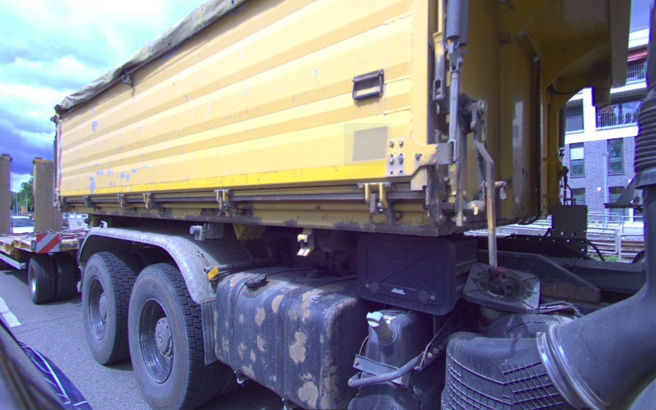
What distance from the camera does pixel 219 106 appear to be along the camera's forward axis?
1.58 m

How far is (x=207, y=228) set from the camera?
2711 mm

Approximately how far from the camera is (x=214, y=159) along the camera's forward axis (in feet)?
6.59

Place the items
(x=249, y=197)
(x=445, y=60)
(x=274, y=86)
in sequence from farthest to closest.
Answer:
(x=249, y=197)
(x=274, y=86)
(x=445, y=60)

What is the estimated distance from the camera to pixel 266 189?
1589mm

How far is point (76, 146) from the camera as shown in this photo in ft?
11.6

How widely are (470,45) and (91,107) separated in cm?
350

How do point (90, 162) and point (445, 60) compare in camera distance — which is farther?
point (90, 162)

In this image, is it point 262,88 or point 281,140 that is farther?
point 281,140

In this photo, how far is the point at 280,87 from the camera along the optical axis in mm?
1535

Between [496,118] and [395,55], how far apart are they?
0.40 m

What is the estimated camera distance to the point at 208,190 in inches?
95.2

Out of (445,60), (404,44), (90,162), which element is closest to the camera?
(445,60)

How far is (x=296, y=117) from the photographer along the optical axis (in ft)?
6.08

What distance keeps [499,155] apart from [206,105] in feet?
4.26

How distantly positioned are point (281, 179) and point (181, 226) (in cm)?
187

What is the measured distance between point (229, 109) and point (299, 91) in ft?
1.16

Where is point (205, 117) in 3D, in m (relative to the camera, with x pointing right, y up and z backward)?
(-0.57, 0.41, -1.65)

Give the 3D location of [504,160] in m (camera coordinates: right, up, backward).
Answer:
(0.65, 0.15, -1.22)

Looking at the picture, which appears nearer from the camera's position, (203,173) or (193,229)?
(203,173)

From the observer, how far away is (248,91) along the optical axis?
154cm

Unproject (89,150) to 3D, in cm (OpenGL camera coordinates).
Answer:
(-224, 50, -327)

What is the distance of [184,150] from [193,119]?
8.4 inches
